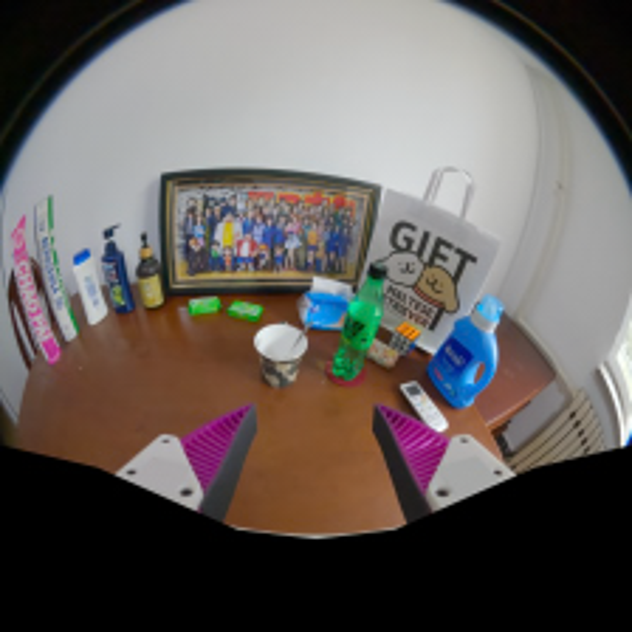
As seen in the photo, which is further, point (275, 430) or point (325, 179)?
point (325, 179)

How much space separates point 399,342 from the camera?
0.581 m

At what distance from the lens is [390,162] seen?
0.644 meters

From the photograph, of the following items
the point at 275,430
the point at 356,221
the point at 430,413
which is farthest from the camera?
the point at 356,221

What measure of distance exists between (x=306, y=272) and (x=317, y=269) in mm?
35

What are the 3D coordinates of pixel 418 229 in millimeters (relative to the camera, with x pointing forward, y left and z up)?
(518, -239, 199)

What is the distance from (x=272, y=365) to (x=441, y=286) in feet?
1.362

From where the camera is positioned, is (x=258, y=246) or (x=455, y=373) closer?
(x=455, y=373)

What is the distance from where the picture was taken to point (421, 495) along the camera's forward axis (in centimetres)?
6.3

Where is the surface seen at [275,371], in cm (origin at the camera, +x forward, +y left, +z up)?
(42.3, 7.3, -9.8)

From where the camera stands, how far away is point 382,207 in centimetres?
55.7

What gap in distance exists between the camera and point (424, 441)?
10.1 centimetres

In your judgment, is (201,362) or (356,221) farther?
(356,221)

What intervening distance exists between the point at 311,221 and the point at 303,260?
0.385 feet

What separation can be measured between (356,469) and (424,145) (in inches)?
36.08

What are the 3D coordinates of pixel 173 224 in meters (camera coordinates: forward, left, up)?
(0.547, 0.382, 0.243)

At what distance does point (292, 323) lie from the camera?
629 millimetres

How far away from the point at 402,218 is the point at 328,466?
54.6 centimetres

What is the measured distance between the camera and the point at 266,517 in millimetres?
255

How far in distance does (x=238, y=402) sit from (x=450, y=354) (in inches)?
17.36

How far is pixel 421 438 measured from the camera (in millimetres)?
104

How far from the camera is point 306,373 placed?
50.3 cm

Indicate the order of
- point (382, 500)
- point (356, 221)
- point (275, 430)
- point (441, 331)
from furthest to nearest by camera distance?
point (356, 221) > point (441, 331) > point (275, 430) > point (382, 500)
